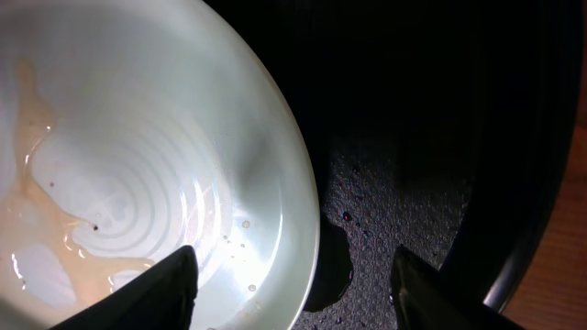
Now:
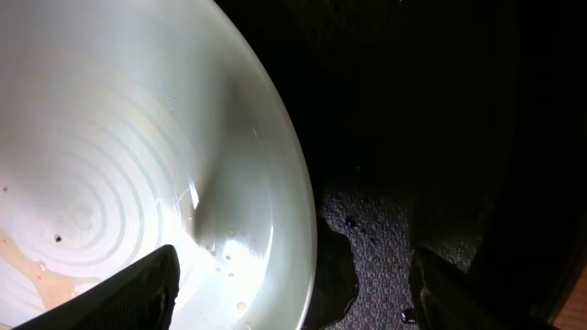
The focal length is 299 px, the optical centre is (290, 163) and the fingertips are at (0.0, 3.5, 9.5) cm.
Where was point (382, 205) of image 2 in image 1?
[373, 203]
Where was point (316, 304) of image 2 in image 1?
[316, 290]
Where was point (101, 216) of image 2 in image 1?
[134, 209]
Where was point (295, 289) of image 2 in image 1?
[298, 281]
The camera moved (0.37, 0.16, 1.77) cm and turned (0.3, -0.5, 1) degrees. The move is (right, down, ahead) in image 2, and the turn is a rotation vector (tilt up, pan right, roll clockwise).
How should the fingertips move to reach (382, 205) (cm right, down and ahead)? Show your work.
In image 1: (373, 203)
Lens distortion: small
Without the rotation = (373, 203) rotated by (-0.3, 0.5, -1) degrees = (377, 203)
Shift in x = 377 - 382 = -5 px, too small to triangulate
Depth by eye: about 9.4 cm
Right of the camera = (x - centre x) * depth / focal length = (382 - 290) * 9.4 / 299 = 2.9 cm
Down from the camera = (y - centre y) * depth / focal length = (205 - 163) * 9.4 / 299 = 1.3 cm
Offset = (right, down, depth) - fingertips = (2.9, 1.3, 9.4) - (0.0, 3.5, 9.5) = (2.9, -2.2, -0.1) cm
Between the fingers? no
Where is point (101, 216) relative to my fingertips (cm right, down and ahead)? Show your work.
In image 1: (134, 209)
Lens distortion: small
Without the rotation = (134, 209) rotated by (-0.3, 0.5, -1) degrees = (138, 213)
Shift in x = 138 - 101 = 37 px
Pixels from centre = 138 - 290 = -152 px
Depth = (focal length * move right - pixels from centre * move ahead) / shift = (299 * 0.37 - (-152) * 1.77) / 37 = (110.63 - (-269.04)) / 37 = 379.67 / 37 = 10.3 cm
Right of the camera = (x - centre x) * depth / focal length = (101 - 290) * 10.3 / 299 = -6.5 cm
Down from the camera = (y - centre y) * depth / focal length = (216 - 163) * 10.3 / 299 = 1.8 cm
Offset = (right, down, depth) - fingertips = (-6.5, 1.8, 10.3) - (0.0, 3.5, 9.5) = (-6.5, -1.7, 0.8) cm
Between the fingers? no
